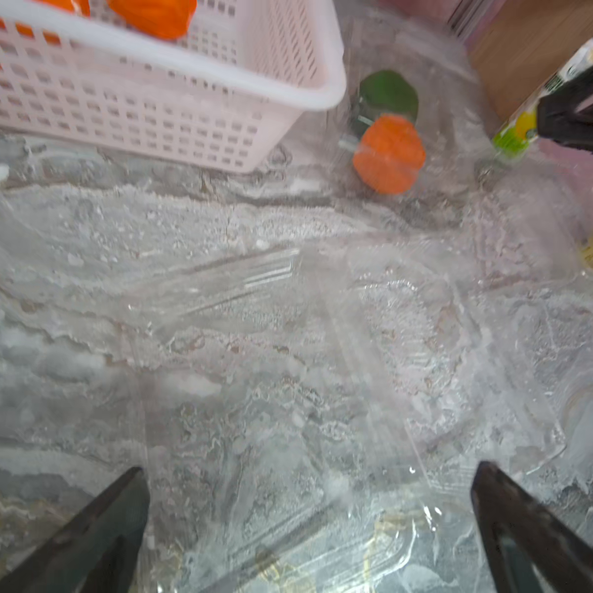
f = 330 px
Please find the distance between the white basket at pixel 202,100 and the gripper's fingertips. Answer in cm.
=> 19.7 centimetres
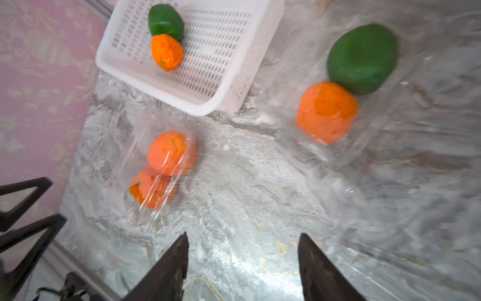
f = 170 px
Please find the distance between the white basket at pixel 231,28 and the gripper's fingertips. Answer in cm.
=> 37.1 centimetres
